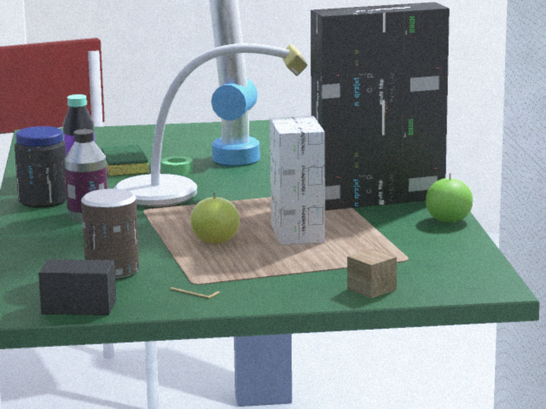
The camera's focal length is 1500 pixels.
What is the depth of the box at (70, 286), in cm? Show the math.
True span ≈ 9.7 cm
Edges: (39, 286), (115, 287)
Span in pixels = √((115 − 39)² + (287 − 286)²) = 76 px
Distance = focal length × true span ÷ span in pixels = 1500 × 9.7 ÷ 76 = 191.4 cm
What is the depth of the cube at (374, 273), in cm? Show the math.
True span ≈ 6.4 cm
Edges: (347, 273), (396, 273)
Span in pixels = 396 − 347 = 49 px
Distance = focal length × true span ÷ span in pixels = 1500 × 6.4 ÷ 49 = 195.9 cm
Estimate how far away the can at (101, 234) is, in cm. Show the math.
True span ≈ 7.2 cm
Edges: (82, 236), (136, 233)
Span in pixels = √((136 − 82)² + (236 − 233)²) = 54 px
Distance = focal length × true span ÷ span in pixels = 1500 × 7.2 ÷ 54 = 200.0 cm
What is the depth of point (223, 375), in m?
3.836
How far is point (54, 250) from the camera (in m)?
2.160
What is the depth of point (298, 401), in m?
3.678
